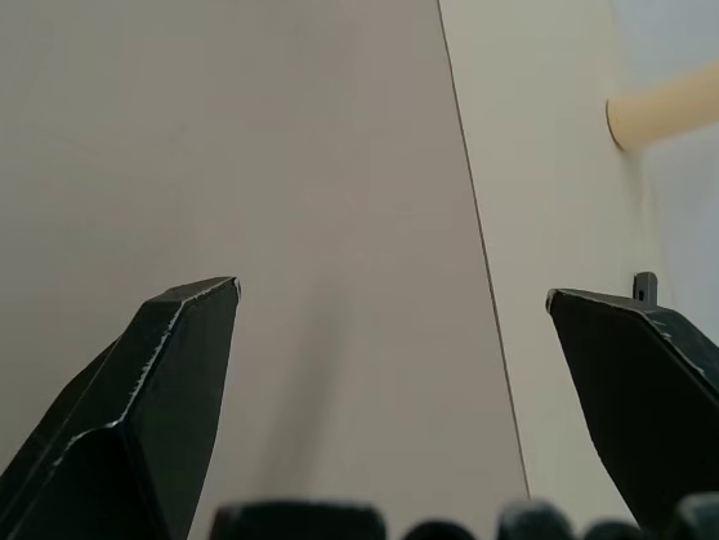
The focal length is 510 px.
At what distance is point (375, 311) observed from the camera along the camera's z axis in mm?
188

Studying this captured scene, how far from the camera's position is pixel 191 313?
75mm

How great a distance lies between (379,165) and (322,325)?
3.03 inches

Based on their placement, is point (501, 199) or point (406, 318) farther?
point (501, 199)

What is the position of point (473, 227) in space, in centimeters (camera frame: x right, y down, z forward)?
(5.8, -2.2, 25.6)

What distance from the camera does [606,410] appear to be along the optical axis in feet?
0.261

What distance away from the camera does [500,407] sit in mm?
241

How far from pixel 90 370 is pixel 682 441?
7.5cm

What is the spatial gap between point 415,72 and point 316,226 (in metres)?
0.115

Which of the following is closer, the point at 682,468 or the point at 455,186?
the point at 682,468

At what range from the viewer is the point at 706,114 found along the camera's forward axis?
18.72 inches

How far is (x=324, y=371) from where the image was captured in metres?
0.162

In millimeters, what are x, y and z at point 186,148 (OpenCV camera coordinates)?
(-48, -34, 141)

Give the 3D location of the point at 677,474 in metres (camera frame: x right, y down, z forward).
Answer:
(0.040, 0.026, 0.064)

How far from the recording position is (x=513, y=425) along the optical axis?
24.6 cm

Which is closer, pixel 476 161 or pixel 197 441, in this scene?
pixel 197 441

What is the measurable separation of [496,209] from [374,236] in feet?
0.343

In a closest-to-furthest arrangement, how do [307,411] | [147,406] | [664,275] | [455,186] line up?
[147,406] < [307,411] < [455,186] < [664,275]

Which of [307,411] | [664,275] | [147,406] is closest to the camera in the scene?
[147,406]

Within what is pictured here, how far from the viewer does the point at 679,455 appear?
0.209 feet

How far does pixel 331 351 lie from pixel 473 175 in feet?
0.461

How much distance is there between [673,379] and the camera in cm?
6.5

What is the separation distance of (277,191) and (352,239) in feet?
0.118
